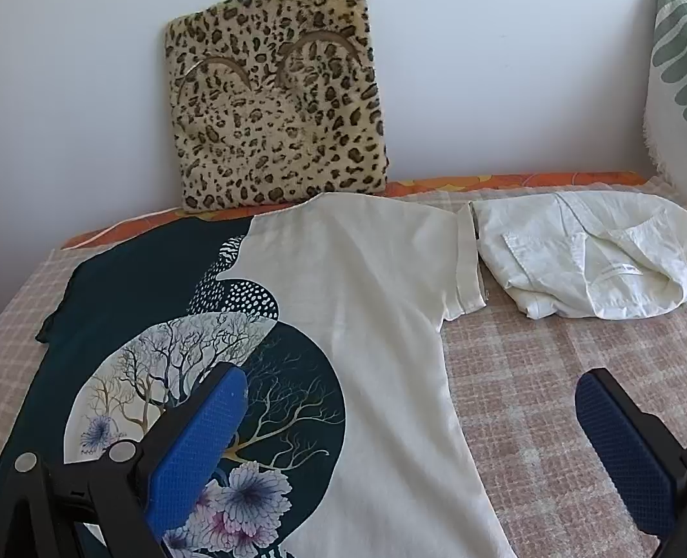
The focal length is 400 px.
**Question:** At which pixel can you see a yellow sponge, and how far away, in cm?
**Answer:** Not in the image.

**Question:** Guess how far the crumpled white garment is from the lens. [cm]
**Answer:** Roughly 33.2 centimetres.

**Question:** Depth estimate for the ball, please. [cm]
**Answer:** Not in this picture.

